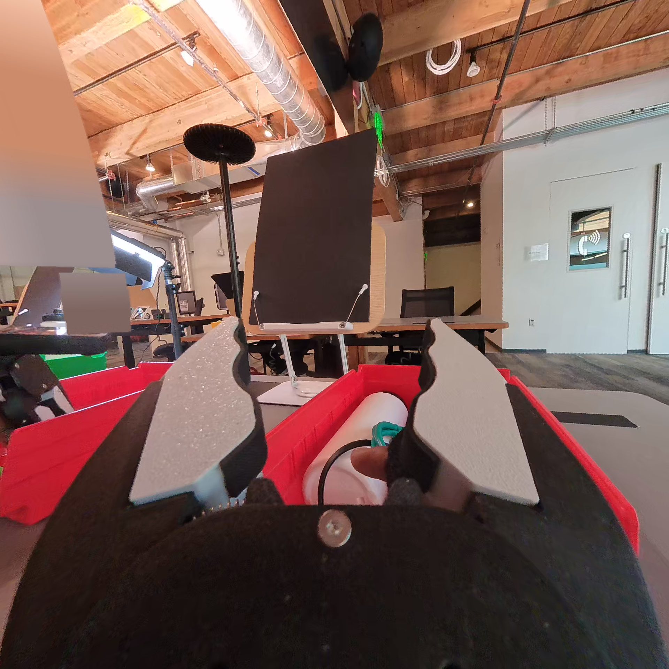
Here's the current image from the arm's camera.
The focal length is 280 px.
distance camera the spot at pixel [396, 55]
About 2.584 m.
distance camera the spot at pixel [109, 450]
About 0.067 m.
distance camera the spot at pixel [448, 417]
About 0.076 m.
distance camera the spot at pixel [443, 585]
About 0.043 m.
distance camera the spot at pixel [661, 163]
About 3.449 m.
